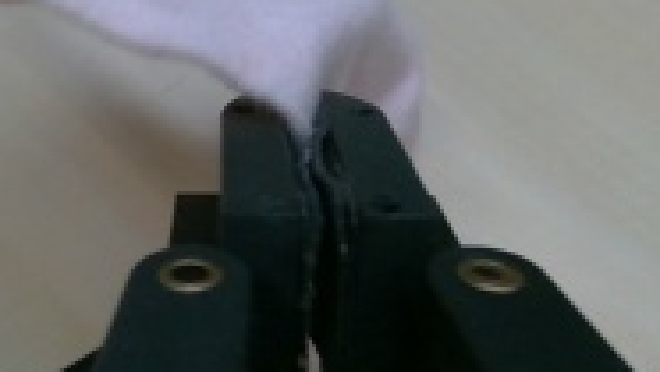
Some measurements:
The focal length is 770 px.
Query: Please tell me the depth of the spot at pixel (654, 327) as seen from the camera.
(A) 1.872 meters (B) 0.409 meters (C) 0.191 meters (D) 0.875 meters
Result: (C)
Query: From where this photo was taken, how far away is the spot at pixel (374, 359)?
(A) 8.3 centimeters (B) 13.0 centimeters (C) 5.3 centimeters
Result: (A)
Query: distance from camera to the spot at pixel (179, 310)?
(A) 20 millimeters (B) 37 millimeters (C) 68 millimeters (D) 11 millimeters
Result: (C)
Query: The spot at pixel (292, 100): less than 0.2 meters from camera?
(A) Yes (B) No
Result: (A)
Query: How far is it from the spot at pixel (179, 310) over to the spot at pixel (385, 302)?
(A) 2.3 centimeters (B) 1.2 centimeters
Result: (A)
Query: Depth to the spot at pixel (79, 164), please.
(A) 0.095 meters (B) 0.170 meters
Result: (B)
